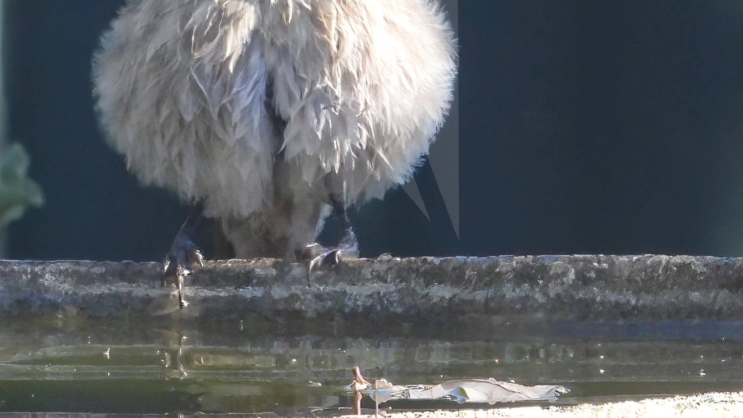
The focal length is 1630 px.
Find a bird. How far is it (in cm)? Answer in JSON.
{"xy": [276, 50], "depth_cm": 44.2}
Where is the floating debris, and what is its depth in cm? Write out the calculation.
Location: (453, 392)
Edges: (351, 390), (566, 392)
Apparent size = √((566 - 351)² + (392 - 390)²) = 215 px
Physical size ≈ 4.6 cm
Distance from the camera = focal length × physical size / apparent size = 1630 × 4.6 / 215 = 34.9 cm
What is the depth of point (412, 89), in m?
0.46
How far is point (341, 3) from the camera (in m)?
0.44
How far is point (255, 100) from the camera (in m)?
0.44
